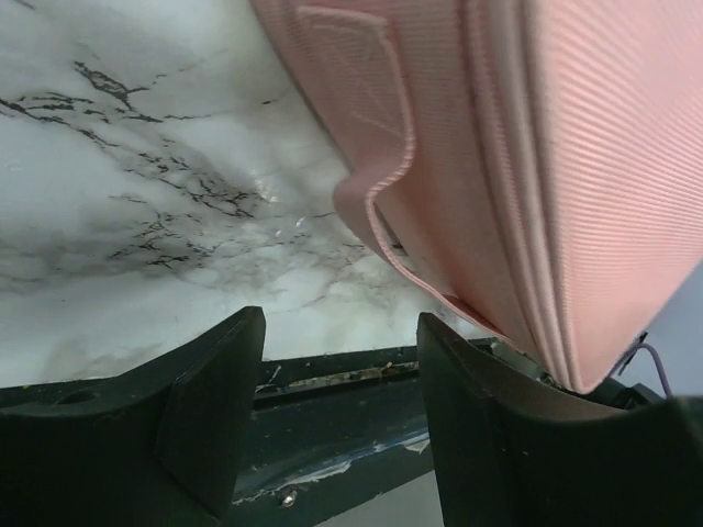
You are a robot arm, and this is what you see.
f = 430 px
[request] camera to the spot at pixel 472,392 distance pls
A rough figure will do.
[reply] 3in
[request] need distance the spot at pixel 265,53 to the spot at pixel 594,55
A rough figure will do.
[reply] 4in
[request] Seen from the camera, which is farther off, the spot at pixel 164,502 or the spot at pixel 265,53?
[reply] The spot at pixel 265,53
